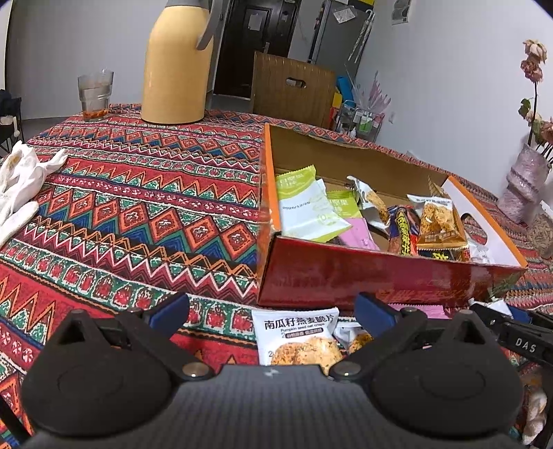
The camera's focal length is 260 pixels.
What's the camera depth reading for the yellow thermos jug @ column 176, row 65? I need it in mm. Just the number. 379
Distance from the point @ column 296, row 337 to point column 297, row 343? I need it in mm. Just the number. 5
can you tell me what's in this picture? a black gripper is over some snack packets on a table with a colourful patterned cloth, next to an open box holding more packets, with a yellow jug, a glass and a vase of flowers further back.
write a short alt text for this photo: a black gripper reaching for snack packets beside an open box on a patterned tablecloth.
